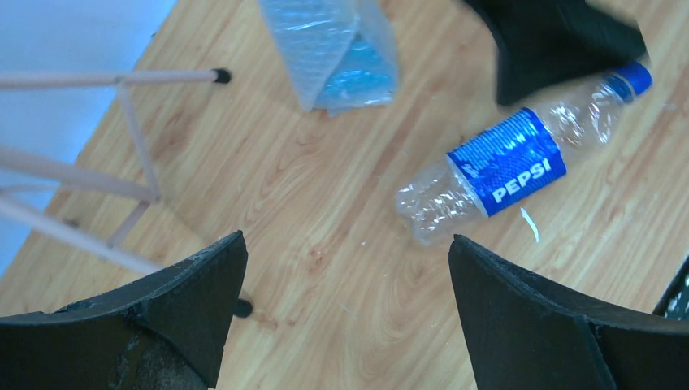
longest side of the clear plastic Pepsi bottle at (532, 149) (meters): 0.231
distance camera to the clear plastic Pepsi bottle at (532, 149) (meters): 0.288
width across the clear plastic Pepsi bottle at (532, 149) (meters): 0.067
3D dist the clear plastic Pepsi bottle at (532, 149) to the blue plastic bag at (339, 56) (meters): 0.189
